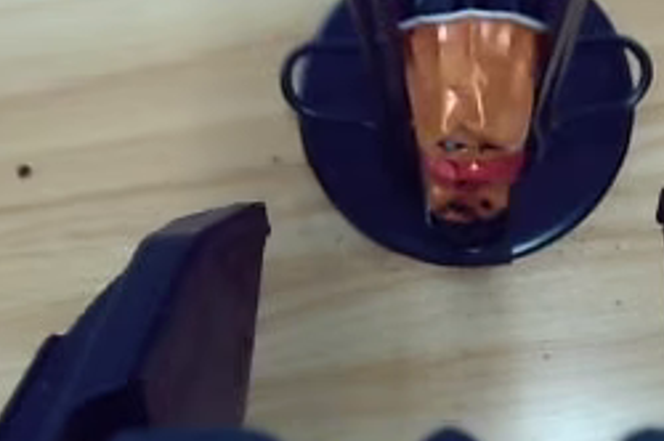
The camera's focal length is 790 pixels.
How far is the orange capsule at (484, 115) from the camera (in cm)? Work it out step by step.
Physical size ≈ 2.5 cm
Edge pixels: (413, 120), (532, 112)
Apparent size = sqrt((532 - 413)^2 + (120 - 112)^2) = 119 px
Depth = focal length * physical size / apparent size = 790 * 2.5 / 119 = 16.6 cm
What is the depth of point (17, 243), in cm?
25.8
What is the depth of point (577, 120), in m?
0.255
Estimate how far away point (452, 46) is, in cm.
15.7
